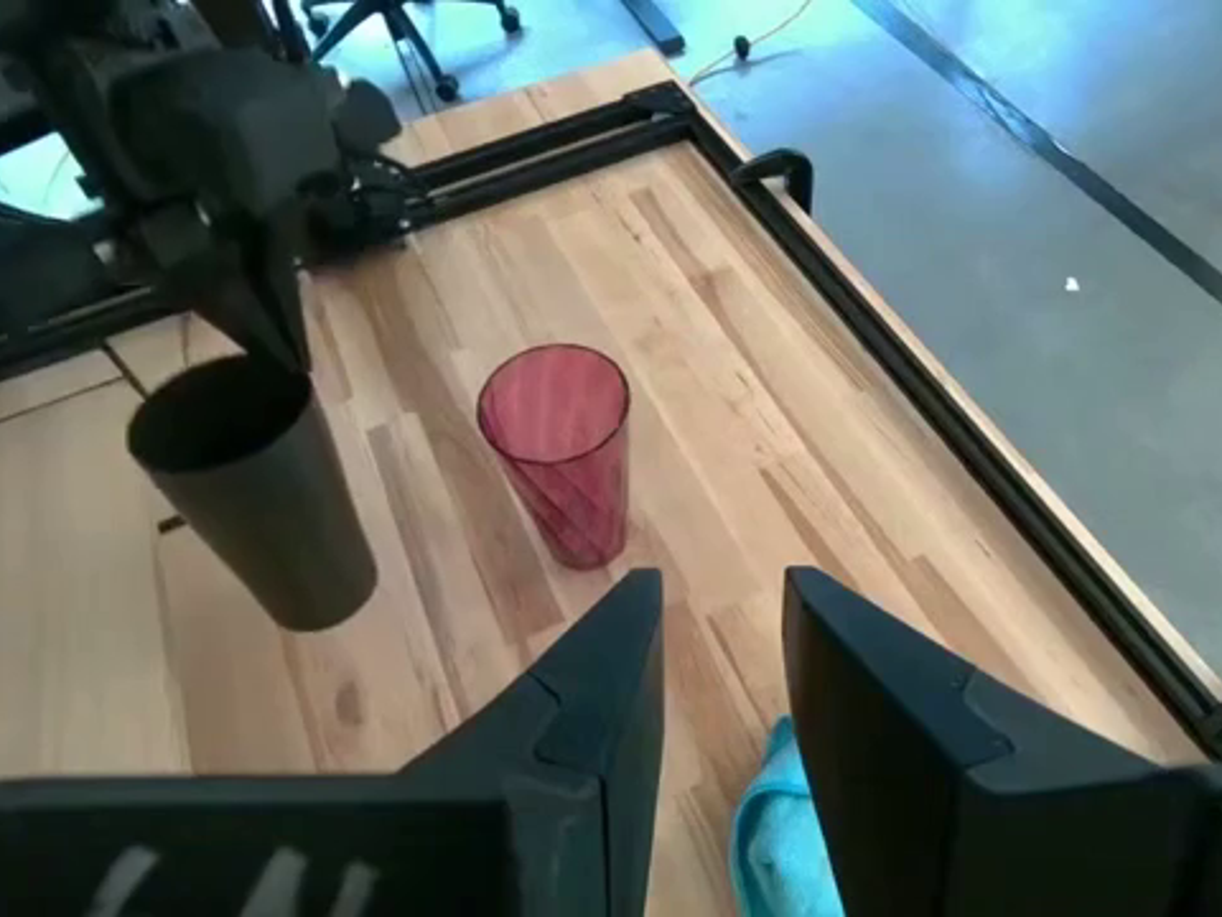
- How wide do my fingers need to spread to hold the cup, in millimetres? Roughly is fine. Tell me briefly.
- Measured across, the cup comes to 73 mm.
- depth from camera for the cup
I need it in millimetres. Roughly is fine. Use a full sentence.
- The camera's distance to the cup comes out to 358 mm.
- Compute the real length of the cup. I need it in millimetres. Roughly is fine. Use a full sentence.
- Judging from the image, the cup is about 149 mm long.
